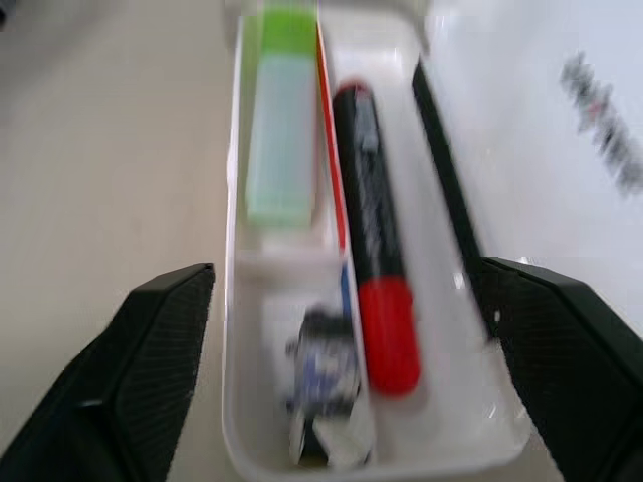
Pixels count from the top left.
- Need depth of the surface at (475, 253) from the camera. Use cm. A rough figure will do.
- Approx. 16 cm.
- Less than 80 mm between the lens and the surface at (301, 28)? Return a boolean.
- False
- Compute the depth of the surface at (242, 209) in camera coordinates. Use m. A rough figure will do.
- Approx. 0.16 m.
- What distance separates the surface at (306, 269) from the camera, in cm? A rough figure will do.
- Approx. 15 cm.
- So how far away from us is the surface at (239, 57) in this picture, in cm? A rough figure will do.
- Approx. 19 cm.
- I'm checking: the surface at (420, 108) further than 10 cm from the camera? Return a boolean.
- True
